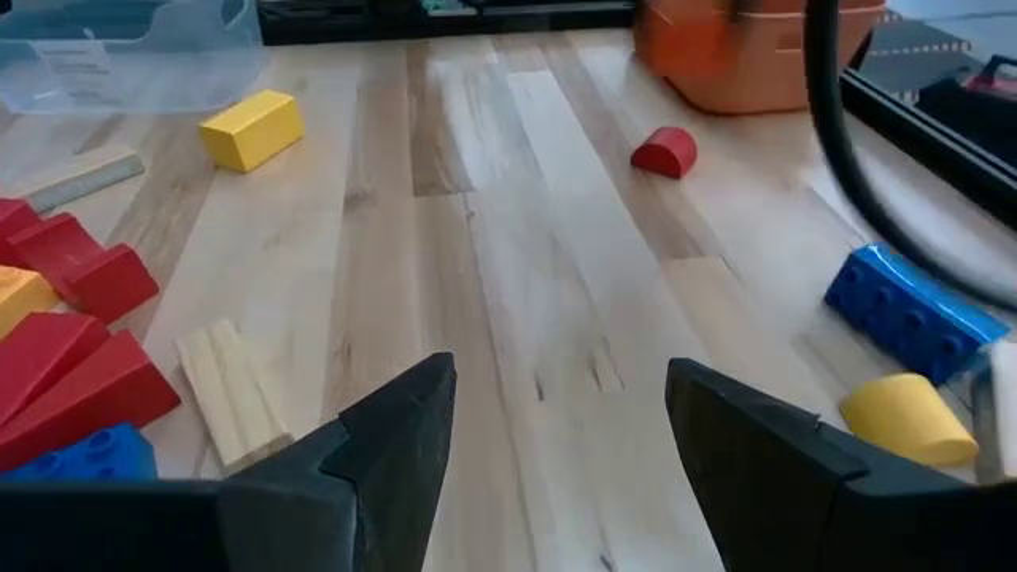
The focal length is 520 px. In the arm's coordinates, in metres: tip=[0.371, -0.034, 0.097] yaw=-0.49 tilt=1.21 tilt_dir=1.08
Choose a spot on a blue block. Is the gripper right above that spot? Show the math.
Blue block: pixel (912, 316)
Where the gripper would land: (546, 567)
Gap right in the image ≈ 0.165 m
Gap up in the image ≈ 0.094 m
Image right, in the arm's axes = (cos(yaw), sin(yaw)) = (cos(-0.49), sin(-0.49)) = (0.882, -0.471)
Image up, in the arm's axes = (-sin(yaw), cos(yaw)) = (0.471, 0.882)
Move = gap right * image right + gap up * image up = 0.165 * (0.882, -0.471) + 0.094 * (0.471, 0.882) = (0.190, 0.005) m
Goal = tip + move = (0.371, -0.034) + (0.190, 0.005) = (0.561, -0.029) m
Distance to move = sqrt(0.190^2 + 0.005^2) = 0.190 m
Lined up (within 0.02 m)? 0.190 >= 0.02, so no
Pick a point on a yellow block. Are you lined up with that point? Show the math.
Yellow block: pixel (259, 126)
Where the gripper would land: (546, 567)
Gap right in the image ≈ -0.183 m
Gap up in the image ≈ 0.262 m
Image right, in the arm's axes = (cos(yaw), sin(yaw)) = (cos(-0.49), sin(-0.49)) = (0.882, -0.471)
Image up, in the arm's axes = (-sin(yaw), cos(yaw)) = (0.471, 0.882)
Move = gap right * image right + gap up * image up = -0.183 * (0.882, -0.471) + 0.262 * (0.471, 0.882) = (-0.038, 0.317) m
Goal = tip + move = (0.371, -0.034) + (-0.038, 0.317) = (0.333, 0.283) m
Distance to move = sqrt((-0.038)^2 + 0.317^2) = 0.319 m
Lined up (within 0.02 m)? 0.319 >= 0.02, so no
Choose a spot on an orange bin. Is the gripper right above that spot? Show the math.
Orange bin: pixel (733, 64)
Where the gripper would land: (546, 567)
Gap right in the image ≈ 0.149 m
Gap up in the image ≈ 0.323 m
Image right, in the arm's axes = (cos(yaw), sin(yaw)) = (cos(-0.49), sin(-0.49)) = (0.882, -0.471)
Image up, in the arm's axes = (-sin(yaw), cos(yaw)) = (0.471, 0.882)
Move = gap right * image right + gap up * image up = 0.149 * (0.882, -0.471) + 0.323 * (0.471, 0.882) = (0.284, 0.215) m
Goal = tip + move = (0.371, -0.034) + (0.284, 0.215) = (0.655, 0.181) m
Distance to move = sqrt(0.284^2 + 0.215^2) = 0.356 m
Lined up (within 0.02 m)? 0.356 >= 0.02, so no
